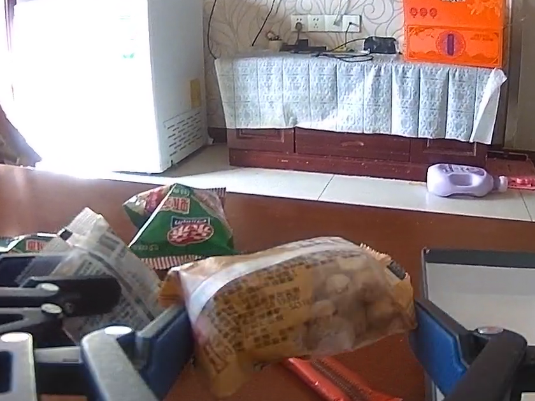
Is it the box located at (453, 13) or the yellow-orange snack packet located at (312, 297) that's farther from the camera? the box
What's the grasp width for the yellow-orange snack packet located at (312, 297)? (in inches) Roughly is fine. roughly 1in
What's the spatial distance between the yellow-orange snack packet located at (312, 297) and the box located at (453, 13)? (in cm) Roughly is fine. roughly 182cm
